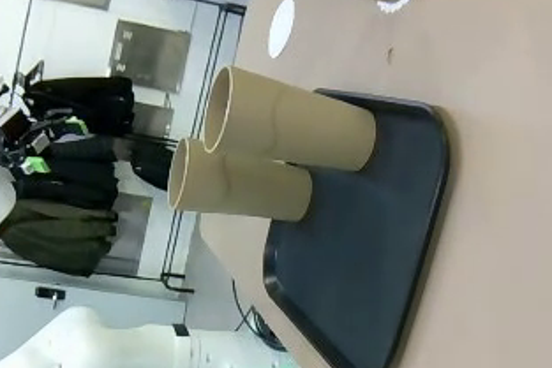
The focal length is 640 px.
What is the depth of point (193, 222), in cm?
464.5
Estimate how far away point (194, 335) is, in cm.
110.8
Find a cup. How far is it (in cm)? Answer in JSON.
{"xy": [268, 118], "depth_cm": 57.1}
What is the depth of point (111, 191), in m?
4.160
